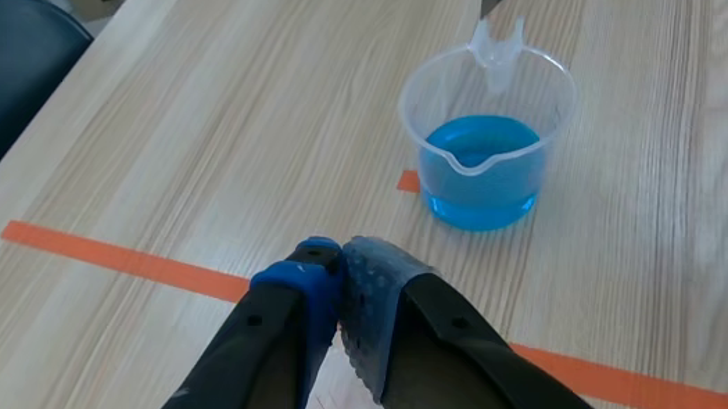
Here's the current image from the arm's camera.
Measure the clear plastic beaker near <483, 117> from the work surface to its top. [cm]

8.8 centimetres

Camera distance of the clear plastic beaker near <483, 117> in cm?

36.2 centimetres

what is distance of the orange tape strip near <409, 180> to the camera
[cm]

39.4 centimetres

